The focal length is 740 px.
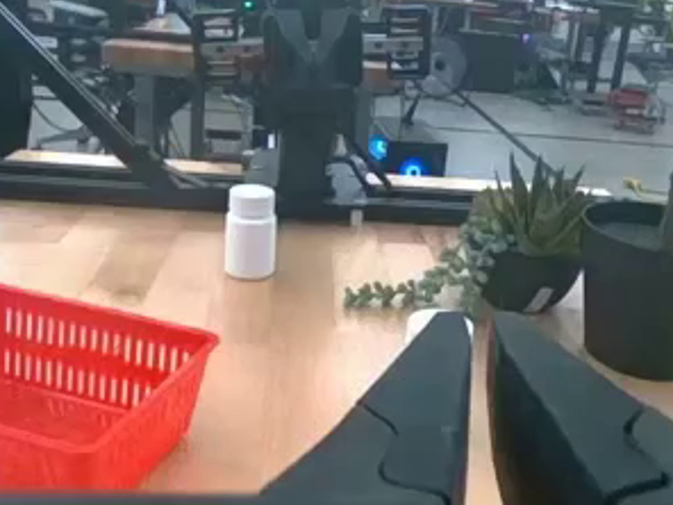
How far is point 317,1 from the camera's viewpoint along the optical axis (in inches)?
22.96

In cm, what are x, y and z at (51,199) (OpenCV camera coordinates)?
(-28.2, -5.4, 76.0)

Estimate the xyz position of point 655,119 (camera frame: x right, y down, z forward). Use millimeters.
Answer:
(2054, -856, 4549)

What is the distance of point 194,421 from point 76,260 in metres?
0.260

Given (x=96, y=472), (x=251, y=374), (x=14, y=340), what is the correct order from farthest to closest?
(x=251, y=374) → (x=14, y=340) → (x=96, y=472)

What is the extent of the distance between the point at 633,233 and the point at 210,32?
1.169ft

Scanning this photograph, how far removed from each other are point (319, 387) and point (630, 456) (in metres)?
0.404

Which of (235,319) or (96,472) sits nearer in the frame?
(96,472)

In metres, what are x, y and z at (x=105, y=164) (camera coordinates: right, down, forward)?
(-0.243, -0.093, 0.805)

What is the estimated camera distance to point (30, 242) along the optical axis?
65.5 cm

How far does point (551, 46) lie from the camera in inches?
175.56

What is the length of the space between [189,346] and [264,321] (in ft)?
0.475

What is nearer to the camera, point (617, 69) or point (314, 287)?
point (314, 287)

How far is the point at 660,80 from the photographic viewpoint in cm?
456.1

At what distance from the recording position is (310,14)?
1.917 ft

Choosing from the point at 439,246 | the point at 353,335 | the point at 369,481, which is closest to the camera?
the point at 369,481

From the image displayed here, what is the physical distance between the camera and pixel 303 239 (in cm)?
70.8

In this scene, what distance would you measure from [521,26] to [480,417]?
438.4cm

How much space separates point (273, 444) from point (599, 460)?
1.170 ft

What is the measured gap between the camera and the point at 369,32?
23.54 inches

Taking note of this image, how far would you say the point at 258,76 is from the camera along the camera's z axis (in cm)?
58.8

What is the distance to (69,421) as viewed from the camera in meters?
0.410

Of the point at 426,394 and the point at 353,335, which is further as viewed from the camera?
the point at 353,335
